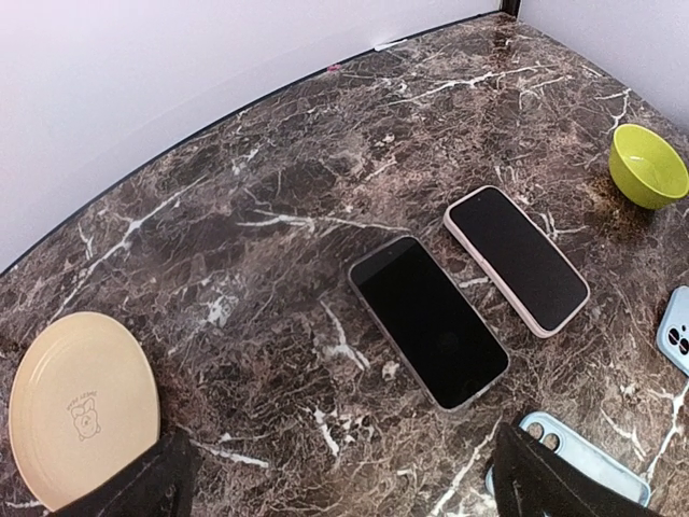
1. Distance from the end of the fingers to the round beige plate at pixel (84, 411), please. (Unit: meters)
0.317 m
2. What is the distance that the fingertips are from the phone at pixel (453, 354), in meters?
0.203 m
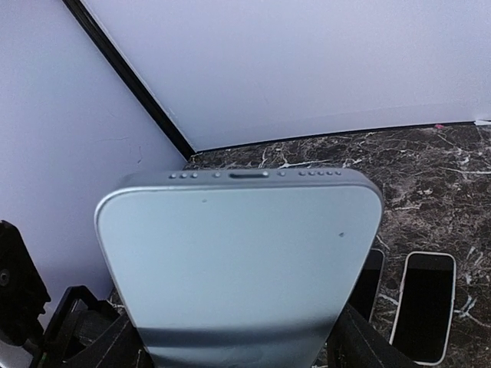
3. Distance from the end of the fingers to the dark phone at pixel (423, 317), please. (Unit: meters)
0.296 m
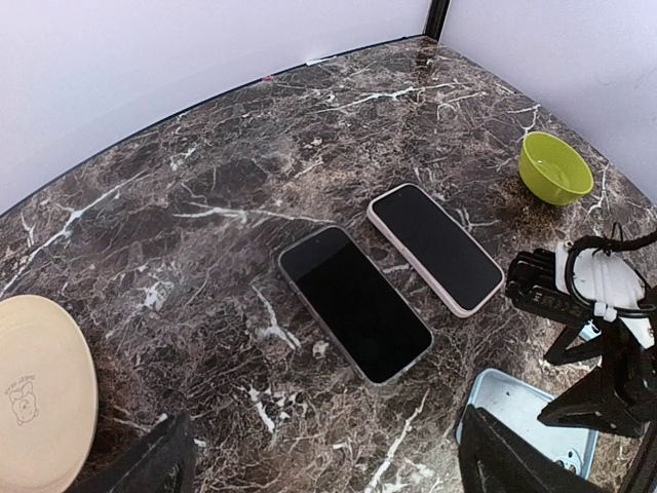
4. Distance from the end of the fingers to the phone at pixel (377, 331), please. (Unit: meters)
0.200 m
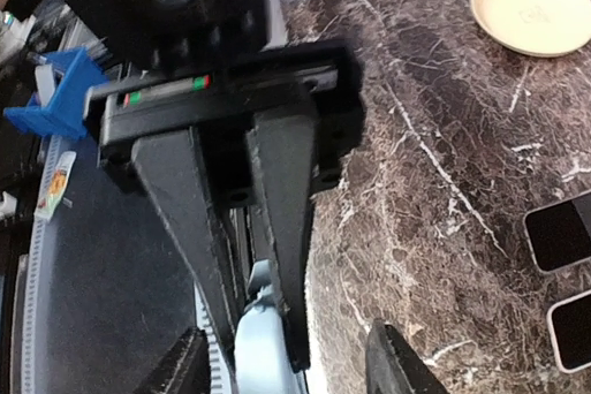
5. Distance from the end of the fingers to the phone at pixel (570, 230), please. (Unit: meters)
0.394 m
